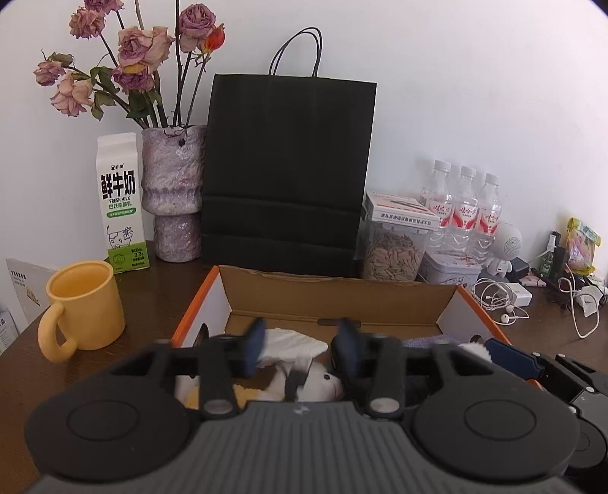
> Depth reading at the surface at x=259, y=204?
Approx. 0.439 m
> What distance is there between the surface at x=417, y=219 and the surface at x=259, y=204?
Approx. 0.238 m
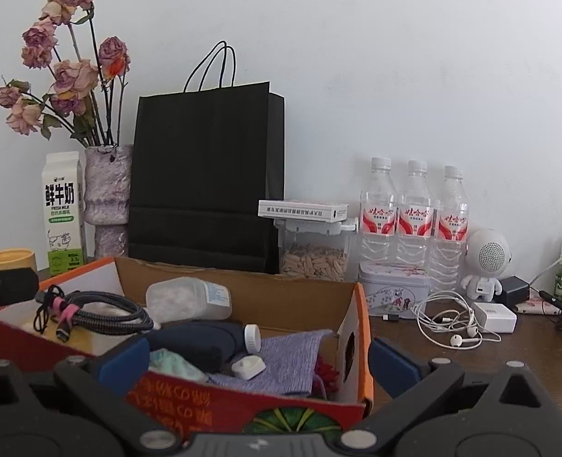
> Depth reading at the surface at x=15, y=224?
Approx. 0.804 m
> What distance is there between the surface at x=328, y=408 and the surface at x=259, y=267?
Approx. 0.362 m
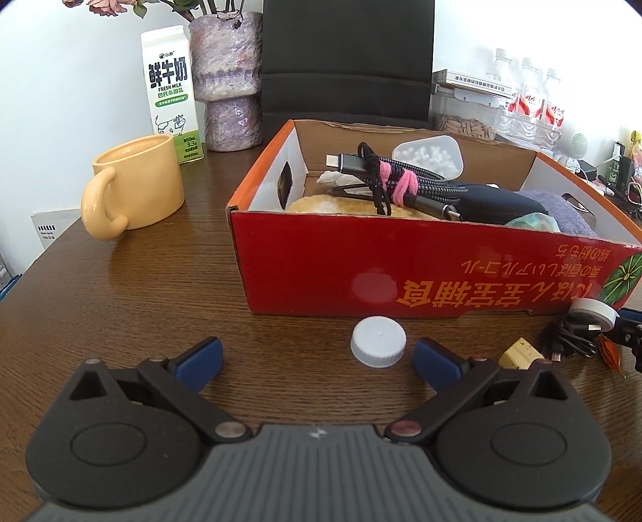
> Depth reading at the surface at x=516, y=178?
Approx. 0.328 m
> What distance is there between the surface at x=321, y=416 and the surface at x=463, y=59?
Approx. 0.600 m
